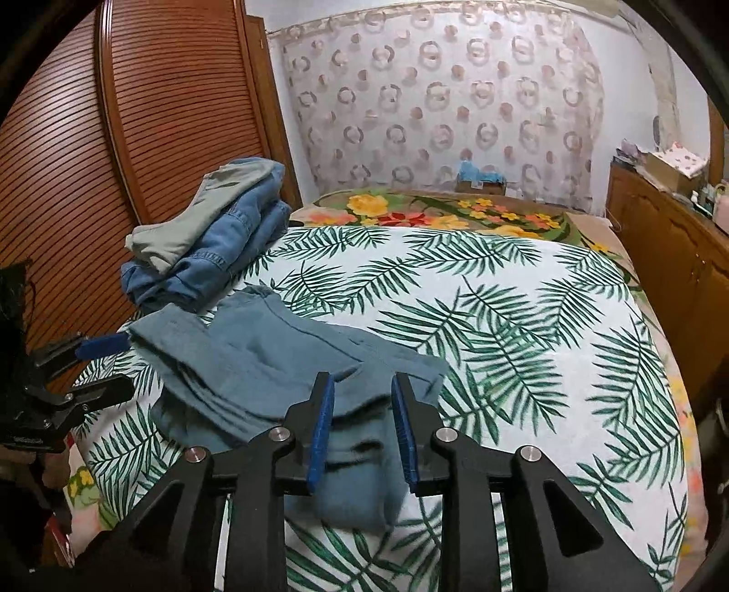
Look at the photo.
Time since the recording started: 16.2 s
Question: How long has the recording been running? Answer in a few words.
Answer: 16.2 seconds

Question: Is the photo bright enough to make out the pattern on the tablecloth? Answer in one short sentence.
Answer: Yes, the room is well lit and the leaf pattern is clear.

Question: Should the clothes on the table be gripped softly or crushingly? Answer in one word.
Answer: Softly

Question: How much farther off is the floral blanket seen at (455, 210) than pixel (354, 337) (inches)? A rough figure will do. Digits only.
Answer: 33

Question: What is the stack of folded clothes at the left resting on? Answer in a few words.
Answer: The leaf-patterned cloth

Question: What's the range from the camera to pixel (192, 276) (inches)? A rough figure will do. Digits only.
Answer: 11

